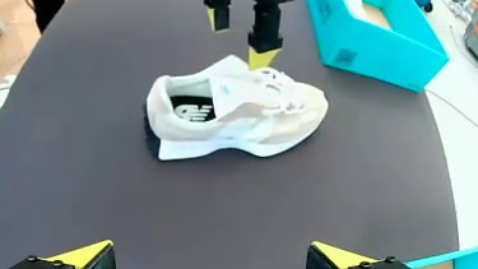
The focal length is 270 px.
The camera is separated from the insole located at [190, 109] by 0.39m.
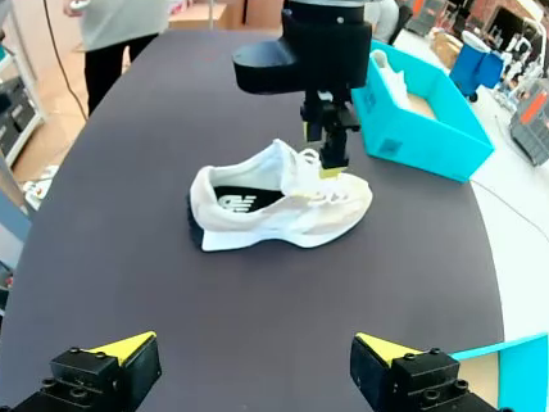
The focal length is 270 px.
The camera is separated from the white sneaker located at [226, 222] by 0.34m.
